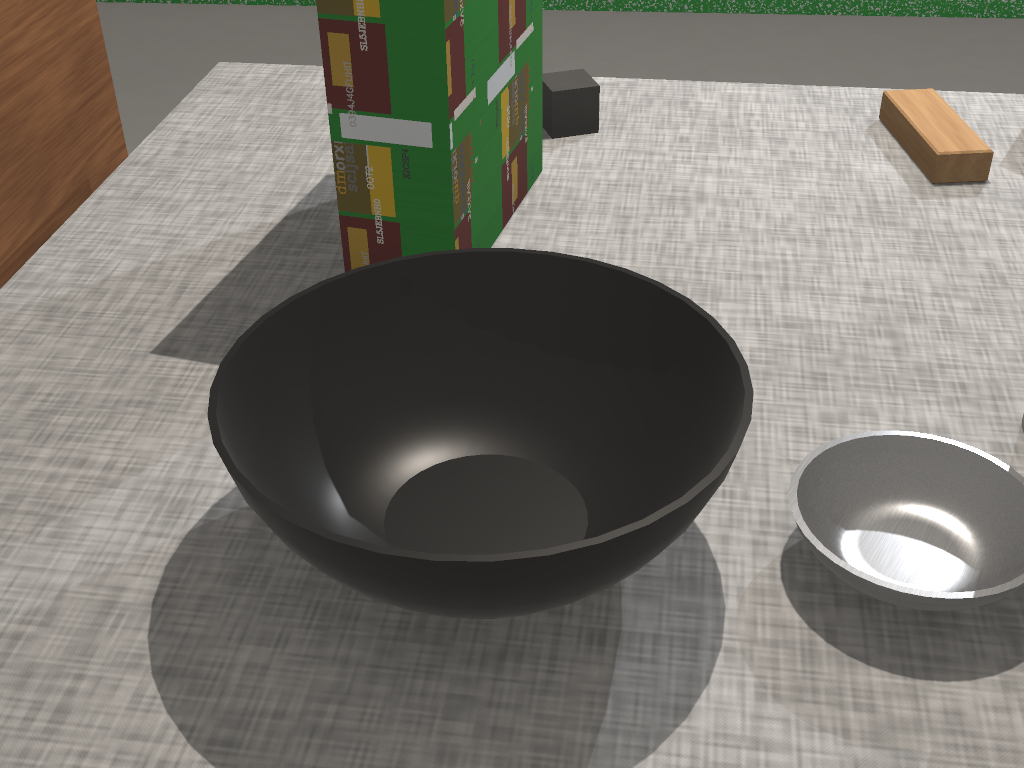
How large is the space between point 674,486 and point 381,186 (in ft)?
0.763

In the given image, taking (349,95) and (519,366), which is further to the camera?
(349,95)

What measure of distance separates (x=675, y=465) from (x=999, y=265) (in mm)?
279

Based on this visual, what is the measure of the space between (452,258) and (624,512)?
13.2cm

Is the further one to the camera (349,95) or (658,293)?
(349,95)

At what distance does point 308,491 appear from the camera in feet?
1.553

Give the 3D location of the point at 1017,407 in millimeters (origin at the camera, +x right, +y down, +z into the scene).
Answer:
(224, 10, 545)

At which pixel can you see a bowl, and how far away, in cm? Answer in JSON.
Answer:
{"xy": [913, 518], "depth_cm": 48.0}

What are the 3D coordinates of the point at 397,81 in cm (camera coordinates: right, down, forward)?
(-5.3, -14.0, 57.1)

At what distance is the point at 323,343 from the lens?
1.657ft

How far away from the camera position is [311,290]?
0.498 meters

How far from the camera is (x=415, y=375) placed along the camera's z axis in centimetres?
52.6

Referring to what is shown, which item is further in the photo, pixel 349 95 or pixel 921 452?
pixel 349 95

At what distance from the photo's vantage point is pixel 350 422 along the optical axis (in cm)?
50.7

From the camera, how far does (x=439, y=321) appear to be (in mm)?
529

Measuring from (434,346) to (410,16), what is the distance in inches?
5.93

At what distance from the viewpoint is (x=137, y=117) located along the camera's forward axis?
304.1cm

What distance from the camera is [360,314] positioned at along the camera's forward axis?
1.690ft
